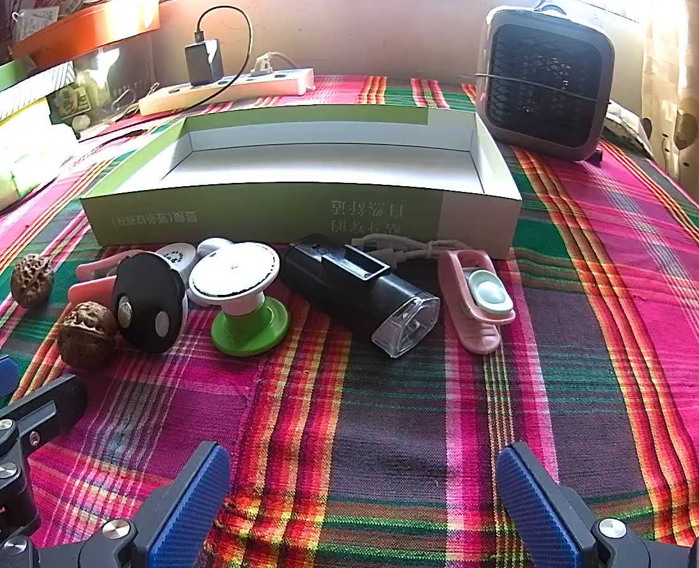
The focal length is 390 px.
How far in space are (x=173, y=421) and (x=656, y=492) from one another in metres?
0.176

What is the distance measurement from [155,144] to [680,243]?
398 millimetres

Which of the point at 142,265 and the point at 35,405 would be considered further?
the point at 142,265

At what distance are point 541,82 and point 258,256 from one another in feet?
0.917

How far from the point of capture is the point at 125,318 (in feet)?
0.475

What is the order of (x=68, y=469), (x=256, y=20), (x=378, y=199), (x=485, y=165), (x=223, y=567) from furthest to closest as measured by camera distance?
(x=256, y=20) → (x=485, y=165) → (x=378, y=199) → (x=68, y=469) → (x=223, y=567)

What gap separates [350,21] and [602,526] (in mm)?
705

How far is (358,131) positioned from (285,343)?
0.684ft

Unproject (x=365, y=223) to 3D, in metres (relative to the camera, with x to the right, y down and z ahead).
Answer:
(0.008, -0.029, 0.188)

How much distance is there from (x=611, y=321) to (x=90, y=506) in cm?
22.8

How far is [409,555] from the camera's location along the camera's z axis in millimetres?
89

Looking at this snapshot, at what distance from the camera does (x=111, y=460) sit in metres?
0.110

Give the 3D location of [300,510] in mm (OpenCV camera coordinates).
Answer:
(-15, 65, 101)

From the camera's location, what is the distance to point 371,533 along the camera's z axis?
0.094m

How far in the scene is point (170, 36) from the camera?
0.582 m

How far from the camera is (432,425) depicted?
122 millimetres

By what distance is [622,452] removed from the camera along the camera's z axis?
106mm

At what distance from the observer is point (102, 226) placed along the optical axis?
0.662 feet

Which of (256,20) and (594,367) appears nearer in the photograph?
(594,367)

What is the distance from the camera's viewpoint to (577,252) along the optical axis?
0.197 m

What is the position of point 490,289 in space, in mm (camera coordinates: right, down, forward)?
(52, 1, 141)

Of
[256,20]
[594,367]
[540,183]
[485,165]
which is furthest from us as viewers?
[256,20]
